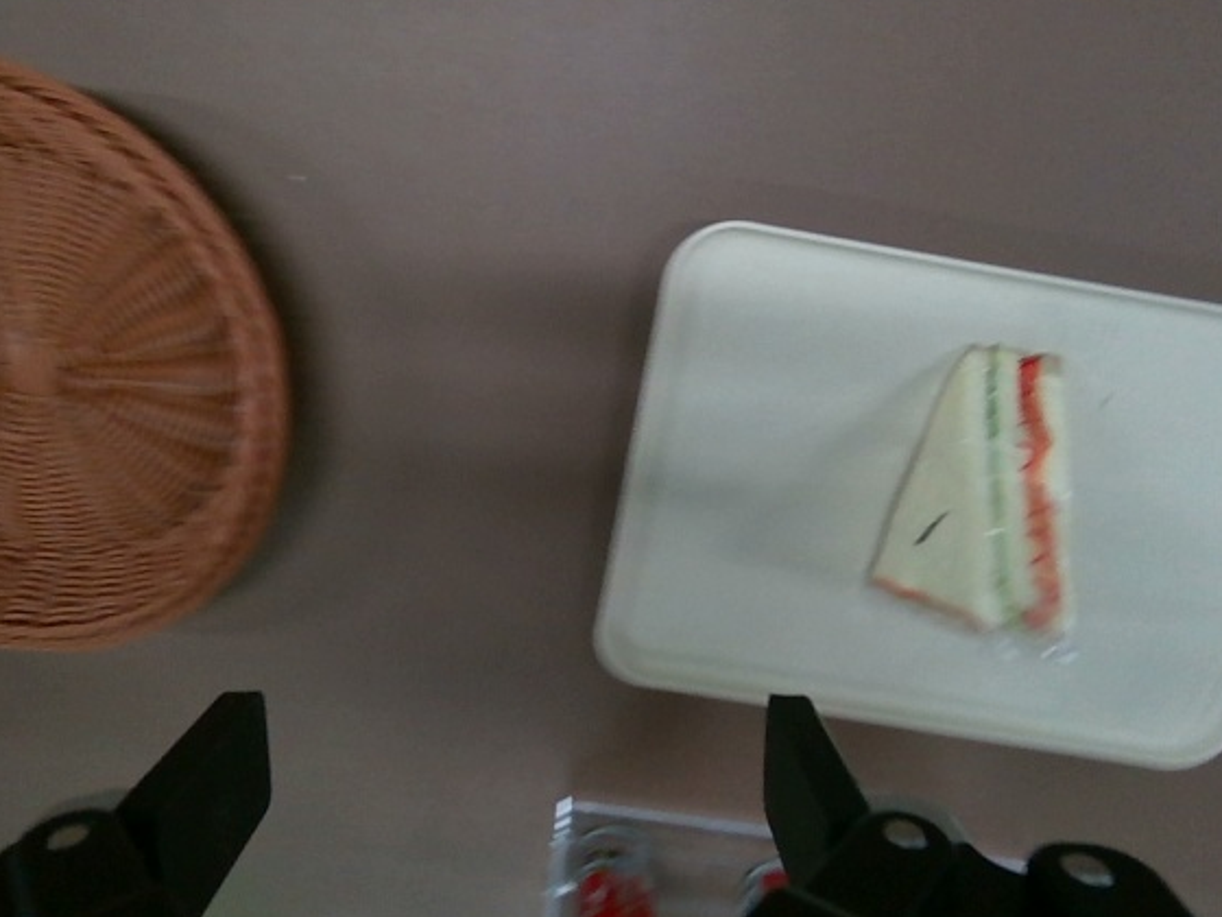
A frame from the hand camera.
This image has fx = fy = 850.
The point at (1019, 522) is 57 mm above the table.
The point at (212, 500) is 19 mm above the table.
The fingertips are 292 mm off the table.
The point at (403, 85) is 0 mm above the table.
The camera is 430 mm above the table.
